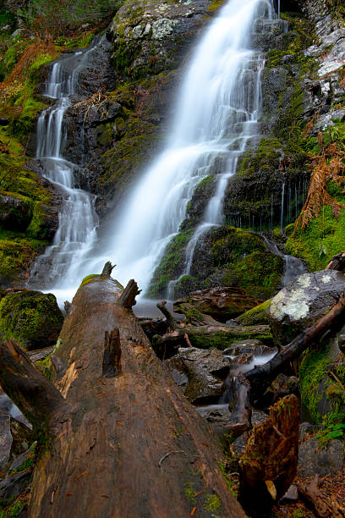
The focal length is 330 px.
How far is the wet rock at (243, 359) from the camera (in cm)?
389.6
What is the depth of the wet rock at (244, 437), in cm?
215.4
